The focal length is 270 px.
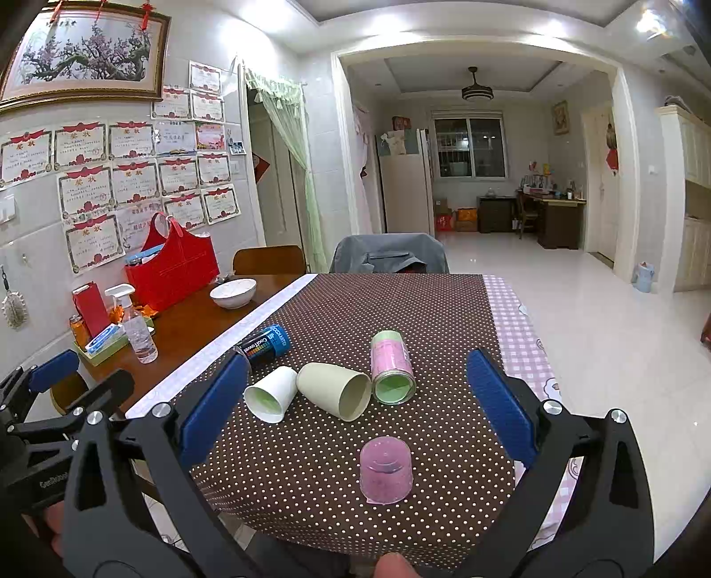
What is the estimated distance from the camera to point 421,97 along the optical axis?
163.75 inches

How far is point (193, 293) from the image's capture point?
103.1cm

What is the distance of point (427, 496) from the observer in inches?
9.48

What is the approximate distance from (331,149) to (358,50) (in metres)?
1.11

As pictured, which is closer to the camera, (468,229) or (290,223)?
(290,223)

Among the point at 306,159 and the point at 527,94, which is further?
the point at 527,94

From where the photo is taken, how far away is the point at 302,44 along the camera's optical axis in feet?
6.41

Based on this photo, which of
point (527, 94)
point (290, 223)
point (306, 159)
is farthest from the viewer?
point (527, 94)

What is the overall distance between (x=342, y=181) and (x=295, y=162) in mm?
507

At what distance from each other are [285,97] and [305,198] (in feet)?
3.36

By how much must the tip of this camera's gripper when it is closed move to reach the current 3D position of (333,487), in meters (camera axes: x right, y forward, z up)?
(-0.030, 0.140, -0.231)

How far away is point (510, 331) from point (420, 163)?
3.67 m

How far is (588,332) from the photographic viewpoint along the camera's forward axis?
146.3cm

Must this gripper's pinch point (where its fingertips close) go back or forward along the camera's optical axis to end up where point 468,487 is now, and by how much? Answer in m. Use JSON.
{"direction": "forward", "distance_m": 0.109}

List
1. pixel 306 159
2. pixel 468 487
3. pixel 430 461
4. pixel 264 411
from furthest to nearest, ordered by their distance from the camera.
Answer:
pixel 306 159, pixel 264 411, pixel 430 461, pixel 468 487

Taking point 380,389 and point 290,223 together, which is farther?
point 290,223

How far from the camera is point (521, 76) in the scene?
277.7 centimetres

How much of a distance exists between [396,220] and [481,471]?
403.3cm

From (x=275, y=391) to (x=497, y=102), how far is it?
5.67 meters

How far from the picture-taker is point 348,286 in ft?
2.99

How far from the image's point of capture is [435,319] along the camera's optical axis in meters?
0.64

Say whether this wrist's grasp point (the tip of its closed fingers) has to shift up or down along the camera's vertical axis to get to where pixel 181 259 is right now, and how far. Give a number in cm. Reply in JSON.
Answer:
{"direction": "up", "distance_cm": 10.3}

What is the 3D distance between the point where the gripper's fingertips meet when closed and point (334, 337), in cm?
50.9

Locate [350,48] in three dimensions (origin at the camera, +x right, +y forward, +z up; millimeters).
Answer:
(-55, 2038, 2263)

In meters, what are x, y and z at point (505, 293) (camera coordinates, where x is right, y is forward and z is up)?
(0.435, 0.718, -0.053)

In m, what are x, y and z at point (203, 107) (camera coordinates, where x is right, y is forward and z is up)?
(-0.897, 1.204, 0.985)

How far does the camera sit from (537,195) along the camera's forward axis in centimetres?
363.1
